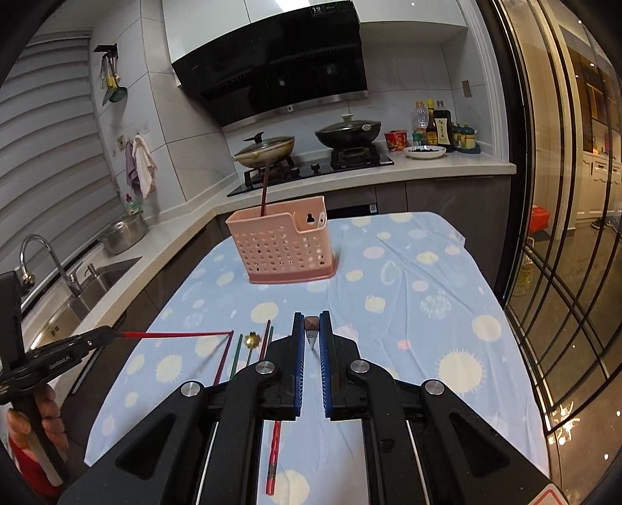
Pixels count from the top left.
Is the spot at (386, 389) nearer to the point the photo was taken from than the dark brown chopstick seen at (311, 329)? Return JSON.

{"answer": true}

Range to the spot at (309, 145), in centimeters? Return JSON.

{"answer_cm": 133.7}

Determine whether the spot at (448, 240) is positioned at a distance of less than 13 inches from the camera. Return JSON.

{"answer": false}

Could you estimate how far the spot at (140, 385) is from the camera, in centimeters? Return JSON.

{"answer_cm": 30.7}

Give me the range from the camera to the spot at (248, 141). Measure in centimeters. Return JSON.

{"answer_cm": 135.9}

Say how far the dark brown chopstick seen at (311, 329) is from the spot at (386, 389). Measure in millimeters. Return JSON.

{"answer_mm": 67}

